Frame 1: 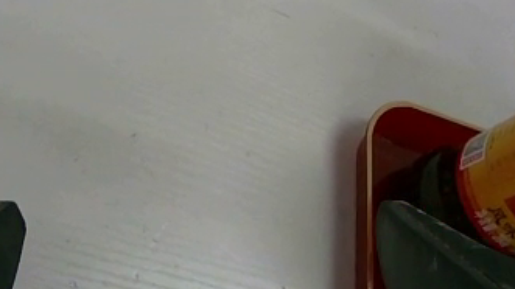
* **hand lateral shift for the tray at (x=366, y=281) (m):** 0.069 to the right
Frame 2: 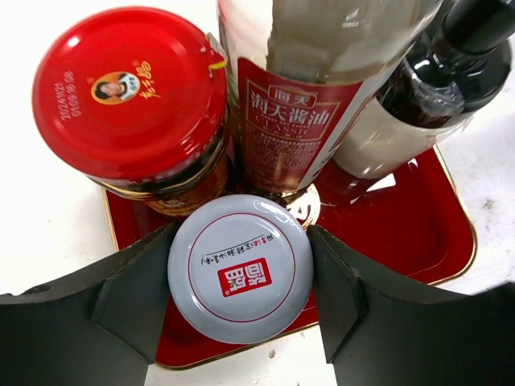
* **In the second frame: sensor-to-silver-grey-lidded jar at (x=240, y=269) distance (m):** 0.111
